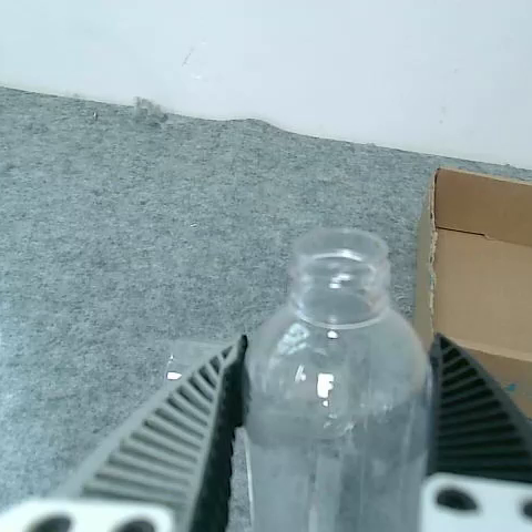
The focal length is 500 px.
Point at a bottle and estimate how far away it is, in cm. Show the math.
Pixel: (338, 377)
Opposite edges: (245, 380), (430, 380)
Size in pixels = 430 − 245 = 185 px
True size ≈ 4.2 cm
Depth = focal length × true size / size in pixels = 500 × 4.2 / 185 = 11.4 cm
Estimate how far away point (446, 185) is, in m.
0.400
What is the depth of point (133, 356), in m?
0.293
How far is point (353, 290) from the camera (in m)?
0.111
